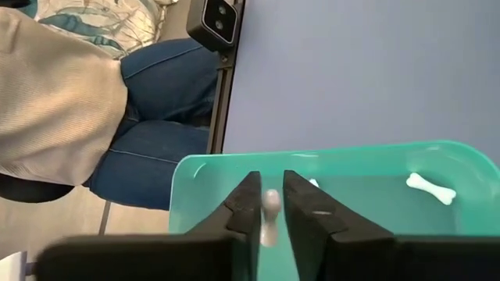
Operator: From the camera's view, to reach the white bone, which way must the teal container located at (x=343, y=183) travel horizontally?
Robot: right
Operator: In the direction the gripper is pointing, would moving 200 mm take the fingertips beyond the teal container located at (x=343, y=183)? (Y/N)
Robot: Y
